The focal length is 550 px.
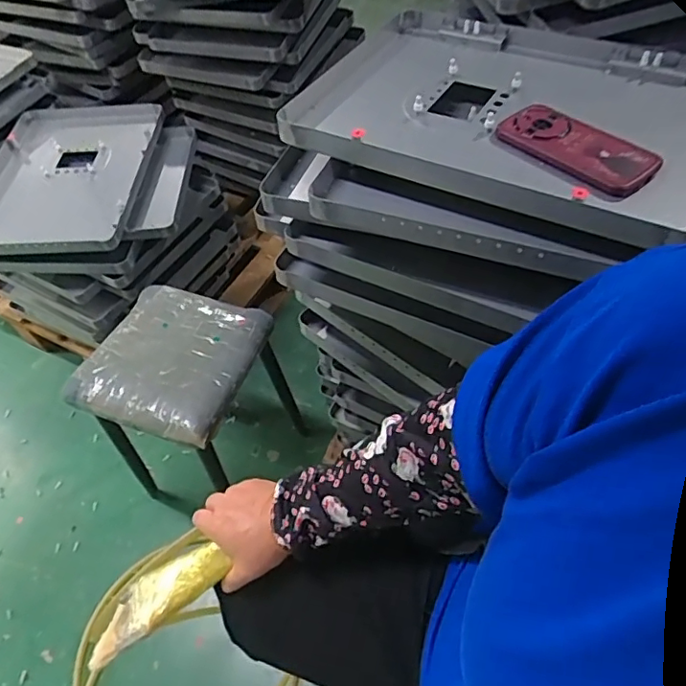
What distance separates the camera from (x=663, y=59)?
0.69 meters

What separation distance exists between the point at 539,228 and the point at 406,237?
0.14m

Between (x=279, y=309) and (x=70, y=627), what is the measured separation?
2.649 ft

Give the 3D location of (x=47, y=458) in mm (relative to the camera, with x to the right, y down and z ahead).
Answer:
(-708, 276, 1327)

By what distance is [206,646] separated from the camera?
42.92 inches

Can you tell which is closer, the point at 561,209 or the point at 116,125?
the point at 561,209

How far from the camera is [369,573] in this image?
0.53 metres

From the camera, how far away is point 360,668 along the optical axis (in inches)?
21.19

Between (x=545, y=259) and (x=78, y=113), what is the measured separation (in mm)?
1285

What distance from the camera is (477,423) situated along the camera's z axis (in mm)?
348

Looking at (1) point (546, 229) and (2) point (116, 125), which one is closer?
(1) point (546, 229)

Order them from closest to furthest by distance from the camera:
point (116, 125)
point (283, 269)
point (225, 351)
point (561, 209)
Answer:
point (561, 209) < point (283, 269) < point (225, 351) < point (116, 125)

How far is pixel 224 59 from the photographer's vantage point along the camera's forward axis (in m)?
1.36

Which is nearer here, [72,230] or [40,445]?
[72,230]

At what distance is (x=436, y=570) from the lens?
1.676 ft

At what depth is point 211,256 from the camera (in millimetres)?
1425

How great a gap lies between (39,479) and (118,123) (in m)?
0.86

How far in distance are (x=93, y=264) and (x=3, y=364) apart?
650 mm

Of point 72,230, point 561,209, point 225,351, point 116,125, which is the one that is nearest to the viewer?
point 561,209

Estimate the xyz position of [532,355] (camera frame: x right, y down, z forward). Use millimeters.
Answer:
(98, 7, 288)

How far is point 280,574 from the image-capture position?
55.6 centimetres

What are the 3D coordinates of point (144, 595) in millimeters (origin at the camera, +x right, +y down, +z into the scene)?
(-200, 254, 559)

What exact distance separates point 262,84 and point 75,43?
62.8 centimetres
